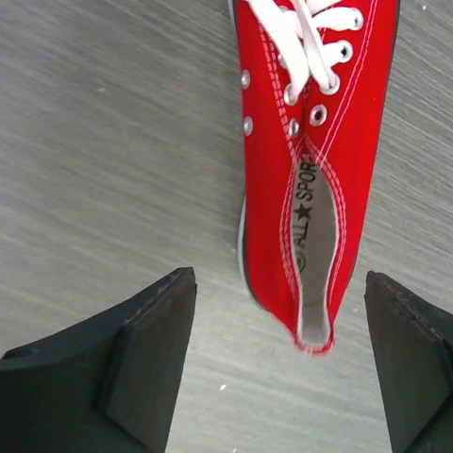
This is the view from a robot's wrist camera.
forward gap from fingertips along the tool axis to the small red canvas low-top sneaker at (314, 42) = 8.1 centimeters
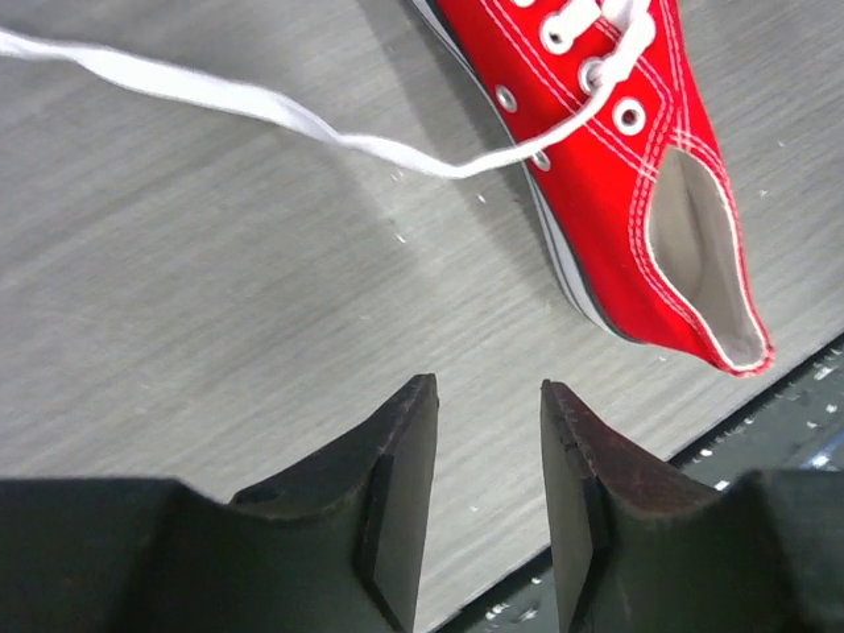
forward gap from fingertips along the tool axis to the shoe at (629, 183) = 5.8 centimeters
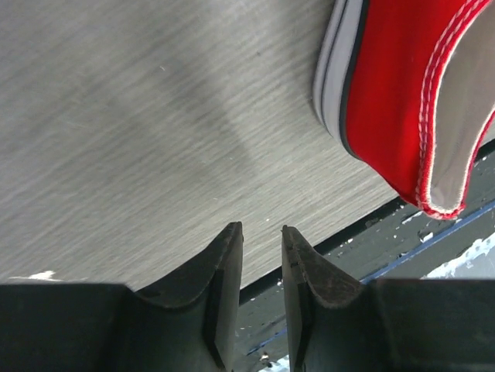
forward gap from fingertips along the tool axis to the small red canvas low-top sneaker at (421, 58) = 1.8 centimeters
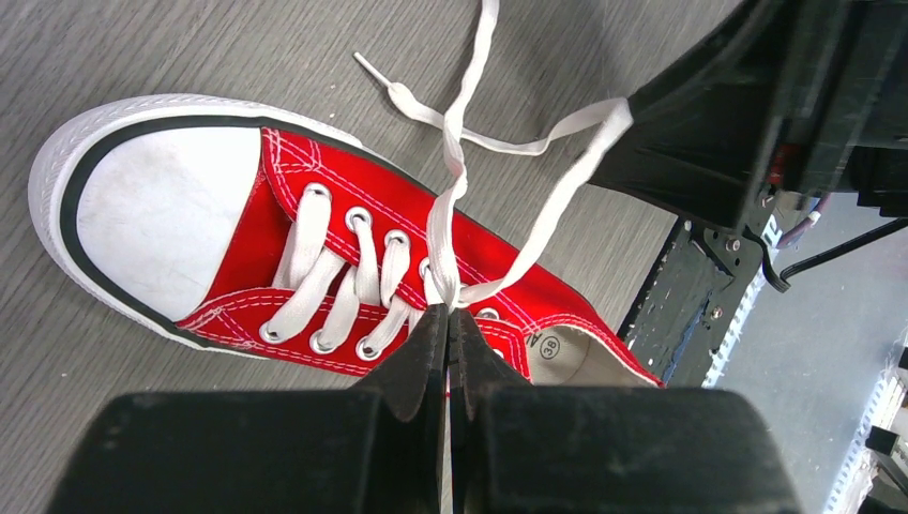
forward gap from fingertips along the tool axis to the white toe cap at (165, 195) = 1.6 centimeters
